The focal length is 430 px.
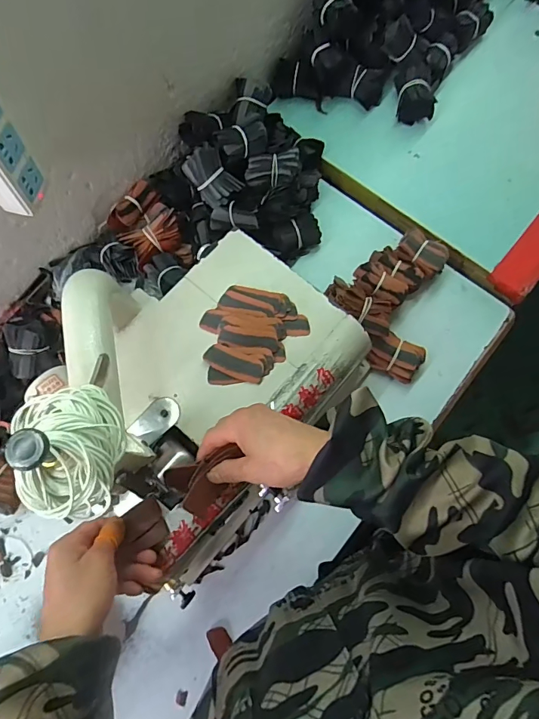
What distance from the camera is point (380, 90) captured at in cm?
70.1

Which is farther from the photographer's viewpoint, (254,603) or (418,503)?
(254,603)

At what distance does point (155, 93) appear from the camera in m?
0.555

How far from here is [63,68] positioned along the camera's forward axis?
0.447 m

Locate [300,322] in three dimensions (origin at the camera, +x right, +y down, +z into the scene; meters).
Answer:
(0.035, -0.043, 0.494)

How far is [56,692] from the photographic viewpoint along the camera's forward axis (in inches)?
11.58

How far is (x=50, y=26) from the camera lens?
41.5 centimetres

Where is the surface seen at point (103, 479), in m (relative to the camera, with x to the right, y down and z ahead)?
(-0.104, 0.075, 0.271)

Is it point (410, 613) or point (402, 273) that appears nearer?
point (410, 613)

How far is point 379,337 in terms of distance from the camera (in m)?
0.591

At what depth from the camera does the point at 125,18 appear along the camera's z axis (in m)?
0.465

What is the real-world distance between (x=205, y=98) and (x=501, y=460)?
1.997ft

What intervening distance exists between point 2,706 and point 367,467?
0.287m

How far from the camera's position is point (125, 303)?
473mm

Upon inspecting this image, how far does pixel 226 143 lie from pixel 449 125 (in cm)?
37.8

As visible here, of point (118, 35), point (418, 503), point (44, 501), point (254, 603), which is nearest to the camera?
point (44, 501)

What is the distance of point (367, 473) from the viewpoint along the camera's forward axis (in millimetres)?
341

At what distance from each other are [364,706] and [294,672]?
76 millimetres

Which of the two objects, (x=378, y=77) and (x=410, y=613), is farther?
(x=378, y=77)

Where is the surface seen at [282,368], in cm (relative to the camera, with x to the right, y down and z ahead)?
(1.5, 1.0, 48.0)

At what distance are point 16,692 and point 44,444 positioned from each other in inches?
6.93

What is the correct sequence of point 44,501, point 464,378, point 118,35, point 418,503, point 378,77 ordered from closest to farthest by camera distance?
point 44,501 < point 418,503 < point 118,35 < point 464,378 < point 378,77

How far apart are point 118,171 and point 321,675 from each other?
61.1 cm
